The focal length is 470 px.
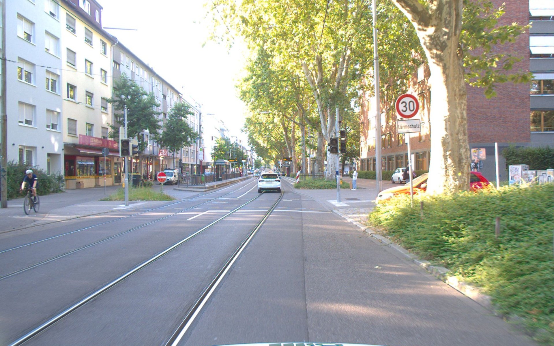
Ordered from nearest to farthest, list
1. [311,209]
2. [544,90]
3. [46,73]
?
[311,209]
[46,73]
[544,90]

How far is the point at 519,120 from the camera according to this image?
3952 centimetres

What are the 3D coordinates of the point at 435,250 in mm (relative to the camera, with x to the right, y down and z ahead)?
(2711, 1349, 8200)

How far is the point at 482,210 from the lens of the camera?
8.03m

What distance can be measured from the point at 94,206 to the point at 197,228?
11.9m

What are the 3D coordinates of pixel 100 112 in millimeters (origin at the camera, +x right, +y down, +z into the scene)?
(-18036, -5536, 46471)

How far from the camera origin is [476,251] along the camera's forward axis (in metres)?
6.73

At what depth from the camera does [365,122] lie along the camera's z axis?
7778 centimetres

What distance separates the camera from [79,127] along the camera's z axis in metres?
41.1

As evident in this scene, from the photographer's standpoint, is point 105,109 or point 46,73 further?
point 105,109

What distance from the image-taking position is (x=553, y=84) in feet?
131

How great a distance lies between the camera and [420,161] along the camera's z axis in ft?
167

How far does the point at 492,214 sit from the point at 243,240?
5210 millimetres

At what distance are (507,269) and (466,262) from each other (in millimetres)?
1291

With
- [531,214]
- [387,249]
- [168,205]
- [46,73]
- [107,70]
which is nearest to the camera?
[531,214]

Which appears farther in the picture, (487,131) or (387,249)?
(487,131)

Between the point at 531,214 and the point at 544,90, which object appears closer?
the point at 531,214

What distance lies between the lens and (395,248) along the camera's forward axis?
967 centimetres

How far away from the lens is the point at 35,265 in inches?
314

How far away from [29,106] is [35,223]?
20.9 meters

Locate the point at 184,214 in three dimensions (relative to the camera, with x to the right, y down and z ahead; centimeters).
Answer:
(-358, 156, 1720)

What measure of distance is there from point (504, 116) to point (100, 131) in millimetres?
37503

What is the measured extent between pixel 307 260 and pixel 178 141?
5375cm
